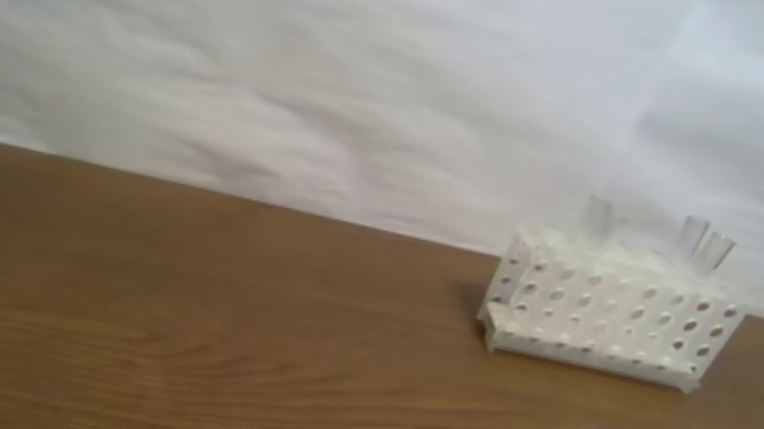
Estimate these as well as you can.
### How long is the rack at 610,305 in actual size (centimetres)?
Somewhere around 18.4 cm.

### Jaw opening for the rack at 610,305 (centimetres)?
Looks like 9.9 cm.

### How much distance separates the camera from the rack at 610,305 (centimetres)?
Looks like 45.6 cm.

